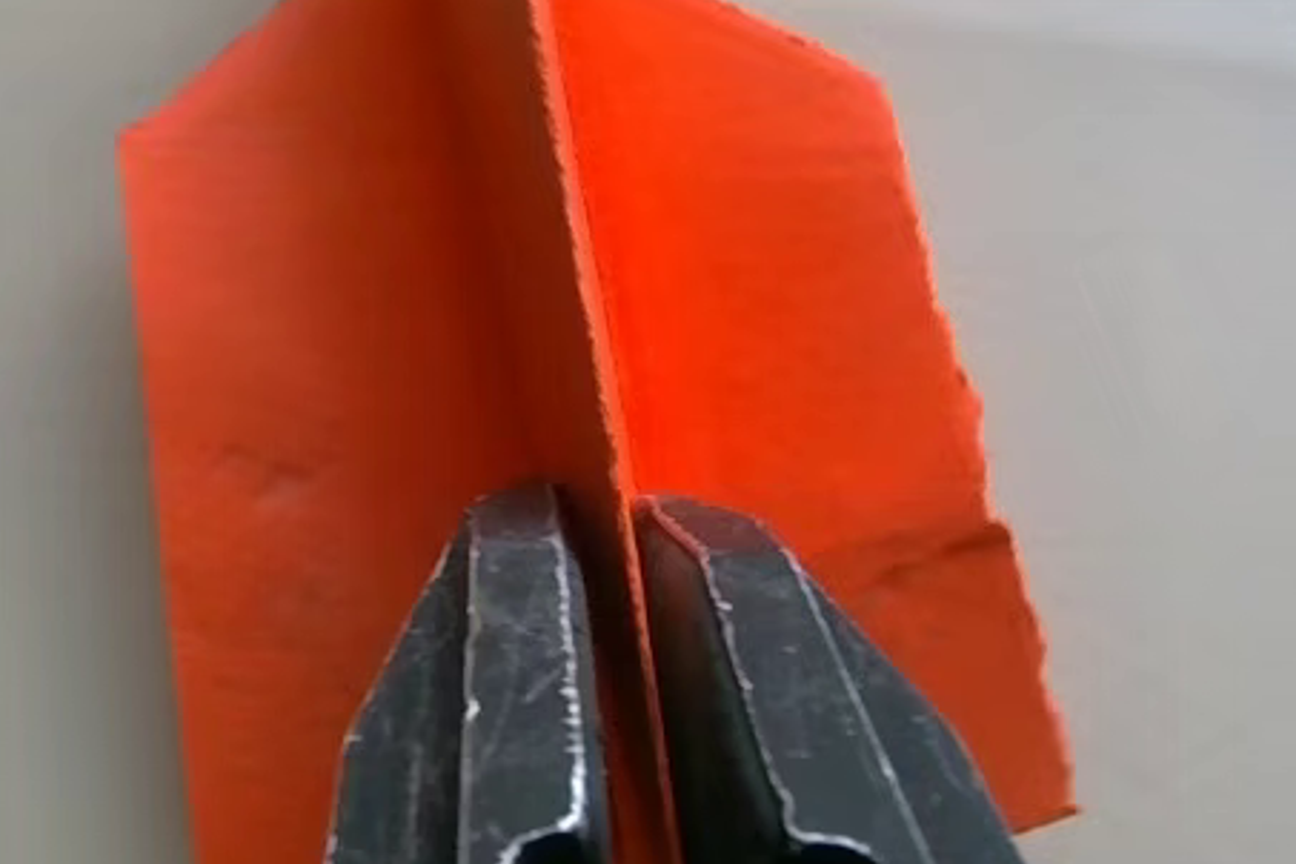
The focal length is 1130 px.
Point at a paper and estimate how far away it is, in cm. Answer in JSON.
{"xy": [433, 321], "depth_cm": 11.2}
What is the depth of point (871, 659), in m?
0.071
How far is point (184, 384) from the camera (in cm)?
10.8
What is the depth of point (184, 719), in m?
0.102
